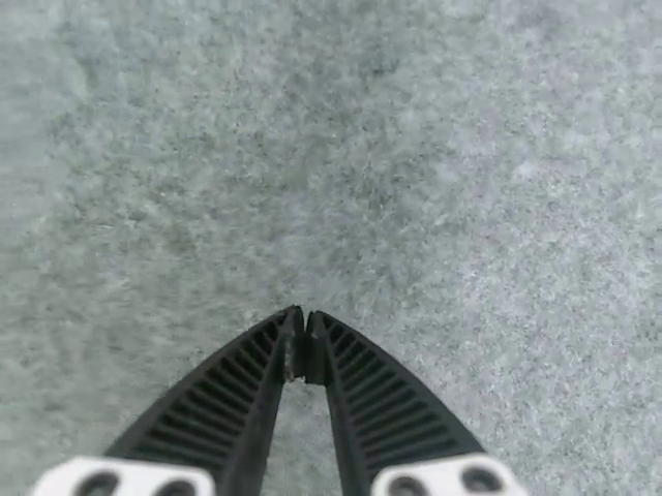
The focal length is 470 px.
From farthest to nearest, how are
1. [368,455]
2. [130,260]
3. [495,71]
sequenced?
1. [495,71]
2. [130,260]
3. [368,455]

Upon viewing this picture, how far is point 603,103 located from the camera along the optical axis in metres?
0.18

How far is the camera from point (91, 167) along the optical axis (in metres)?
0.15

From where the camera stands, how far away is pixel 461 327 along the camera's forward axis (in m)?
0.17

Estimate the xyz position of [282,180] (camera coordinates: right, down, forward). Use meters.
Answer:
(-0.020, -0.024, 0.164)

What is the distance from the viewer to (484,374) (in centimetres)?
17.0

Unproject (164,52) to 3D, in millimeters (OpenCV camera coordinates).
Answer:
(-60, -68, 161)

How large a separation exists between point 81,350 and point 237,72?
10.7 centimetres

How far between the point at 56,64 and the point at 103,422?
0.389 feet

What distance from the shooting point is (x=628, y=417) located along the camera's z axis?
176 mm

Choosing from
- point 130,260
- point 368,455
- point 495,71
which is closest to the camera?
point 368,455

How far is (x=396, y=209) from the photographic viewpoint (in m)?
0.17

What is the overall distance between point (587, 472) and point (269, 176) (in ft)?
0.52

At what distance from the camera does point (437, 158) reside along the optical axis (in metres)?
0.17

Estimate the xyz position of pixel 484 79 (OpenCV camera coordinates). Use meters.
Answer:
(0.054, -0.064, 0.177)

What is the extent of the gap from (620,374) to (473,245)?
7.5 centimetres

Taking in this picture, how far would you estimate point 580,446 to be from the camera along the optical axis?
0.566ft

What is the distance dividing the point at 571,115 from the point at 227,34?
133mm

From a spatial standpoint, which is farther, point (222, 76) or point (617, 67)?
point (617, 67)

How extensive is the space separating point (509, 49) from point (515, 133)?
3.3 centimetres

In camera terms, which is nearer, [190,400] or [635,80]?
[190,400]

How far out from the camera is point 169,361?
0.506 feet
